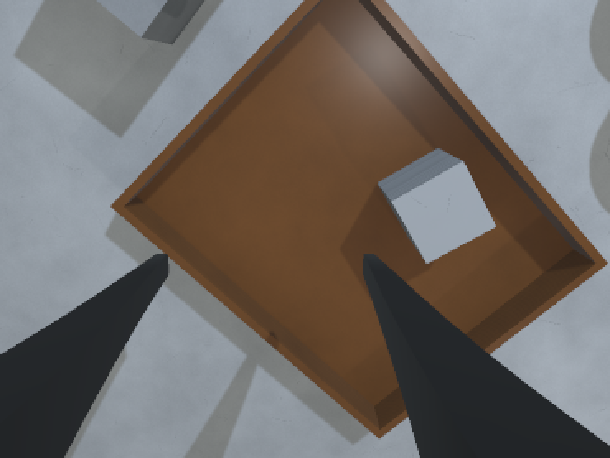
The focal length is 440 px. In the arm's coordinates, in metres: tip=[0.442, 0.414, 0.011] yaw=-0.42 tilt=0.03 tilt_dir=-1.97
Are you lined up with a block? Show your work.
Block: at (437, 203)
Going straight down, the gripper lands at: (275, 201)
Offset right in the image ≈ 0.080 m
Offset up in the image ≈ 0.009 m
Image right, in the arm's axes = (cos(yaw), sin(yaw)) = (cos(-0.42), sin(-0.42)) = (0.913, -0.408)
Image up, in the arm's axes = (-sin(yaw), cos(yaw)) = (0.408, 0.913)
Move = offset right × image right + offset up × image up = 0.080 × (0.913, -0.408) + 0.009 × (0.408, 0.913) = (0.077, -0.024) m
Goal = tip + move = (0.442, 0.414) + (0.077, -0.024) = (0.519, 0.390) m
Length of the move = √(0.077² + (-0.024)²) = 0.081 m
Lined up (within 0.02 m)? 0.081 ≥ 0.02, so no
